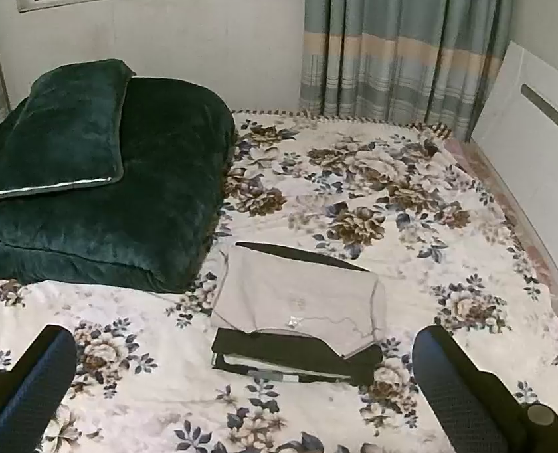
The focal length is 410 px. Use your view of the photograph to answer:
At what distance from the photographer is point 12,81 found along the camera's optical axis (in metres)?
1.681

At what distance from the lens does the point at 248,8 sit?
1.523 meters

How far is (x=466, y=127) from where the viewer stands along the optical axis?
1694 mm

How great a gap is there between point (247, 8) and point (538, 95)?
1215 mm

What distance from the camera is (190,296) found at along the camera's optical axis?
90.4 cm

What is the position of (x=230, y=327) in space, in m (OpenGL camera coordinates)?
(-0.080, -0.172, -0.670)

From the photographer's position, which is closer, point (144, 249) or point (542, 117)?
point (144, 249)

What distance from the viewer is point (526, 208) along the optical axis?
4.093 ft

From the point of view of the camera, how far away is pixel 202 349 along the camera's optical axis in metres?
0.807

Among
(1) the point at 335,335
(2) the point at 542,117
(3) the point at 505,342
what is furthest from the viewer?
(2) the point at 542,117

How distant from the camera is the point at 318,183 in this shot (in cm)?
124.1

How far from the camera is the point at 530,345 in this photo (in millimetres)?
813

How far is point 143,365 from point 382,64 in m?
1.460

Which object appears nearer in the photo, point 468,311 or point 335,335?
point 335,335

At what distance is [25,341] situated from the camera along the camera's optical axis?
749 mm

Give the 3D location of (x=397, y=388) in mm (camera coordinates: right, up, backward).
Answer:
(246, -331, -762)

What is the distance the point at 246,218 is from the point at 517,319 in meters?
0.771

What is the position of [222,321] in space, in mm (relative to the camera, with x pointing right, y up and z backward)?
(-94, -161, -669)

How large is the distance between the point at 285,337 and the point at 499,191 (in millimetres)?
1046

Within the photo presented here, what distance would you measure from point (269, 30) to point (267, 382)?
140.4 centimetres

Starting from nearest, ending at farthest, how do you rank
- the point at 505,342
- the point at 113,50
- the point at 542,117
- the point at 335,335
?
the point at 335,335
the point at 505,342
the point at 542,117
the point at 113,50

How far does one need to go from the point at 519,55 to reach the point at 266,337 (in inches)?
57.71

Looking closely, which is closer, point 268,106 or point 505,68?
point 505,68
